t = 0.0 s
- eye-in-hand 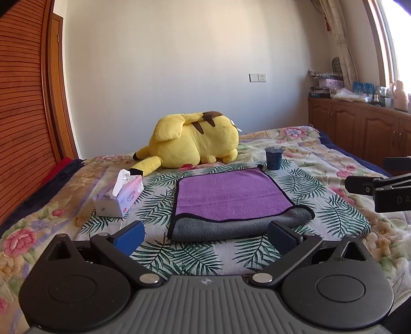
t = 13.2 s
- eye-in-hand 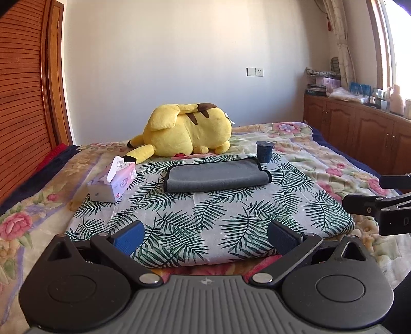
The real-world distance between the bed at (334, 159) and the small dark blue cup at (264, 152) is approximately 36 centimeters.
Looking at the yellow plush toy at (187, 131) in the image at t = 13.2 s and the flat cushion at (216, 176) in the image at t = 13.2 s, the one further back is the yellow plush toy.
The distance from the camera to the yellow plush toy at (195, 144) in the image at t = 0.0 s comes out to 76 centimeters.
